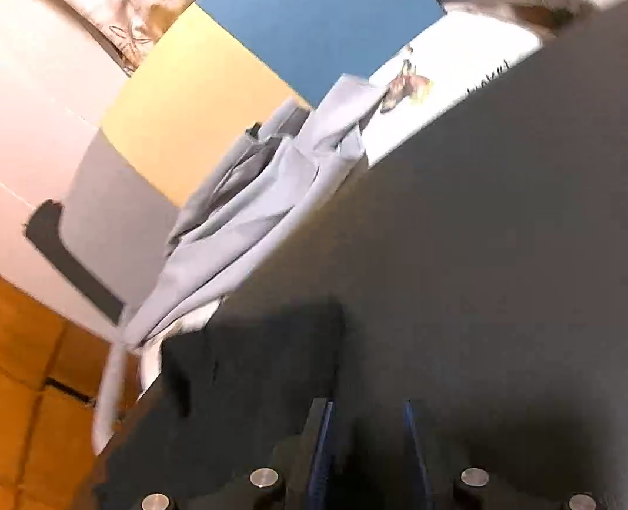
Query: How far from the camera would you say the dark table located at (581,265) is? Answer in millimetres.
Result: 122 mm
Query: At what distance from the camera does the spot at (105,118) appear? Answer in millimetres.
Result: 761 mm
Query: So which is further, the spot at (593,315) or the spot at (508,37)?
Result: the spot at (508,37)
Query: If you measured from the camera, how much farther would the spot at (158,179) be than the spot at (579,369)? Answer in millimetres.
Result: 712 mm
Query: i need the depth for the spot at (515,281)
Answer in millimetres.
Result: 144 mm
